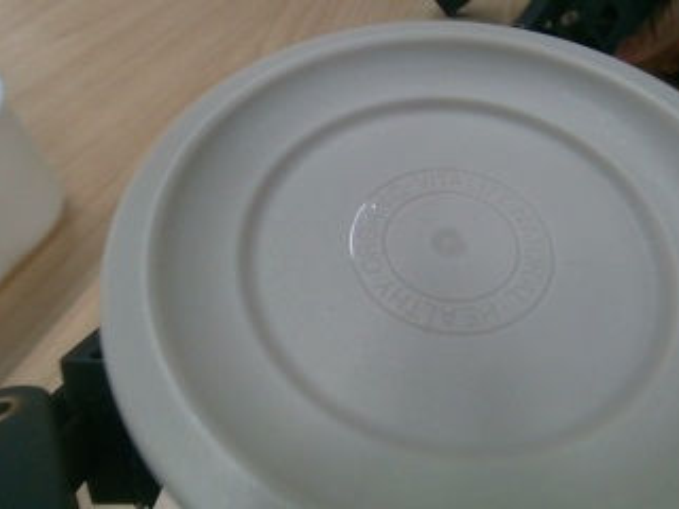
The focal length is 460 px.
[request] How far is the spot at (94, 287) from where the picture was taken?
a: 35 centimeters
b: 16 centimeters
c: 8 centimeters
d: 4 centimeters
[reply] b
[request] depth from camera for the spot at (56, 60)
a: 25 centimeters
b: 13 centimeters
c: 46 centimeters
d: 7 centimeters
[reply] a
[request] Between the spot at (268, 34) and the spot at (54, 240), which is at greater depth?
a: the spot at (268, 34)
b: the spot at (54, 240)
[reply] a
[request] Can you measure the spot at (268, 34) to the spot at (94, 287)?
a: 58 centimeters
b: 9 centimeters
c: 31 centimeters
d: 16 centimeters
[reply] d
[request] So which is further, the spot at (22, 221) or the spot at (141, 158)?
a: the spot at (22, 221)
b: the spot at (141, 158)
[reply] b
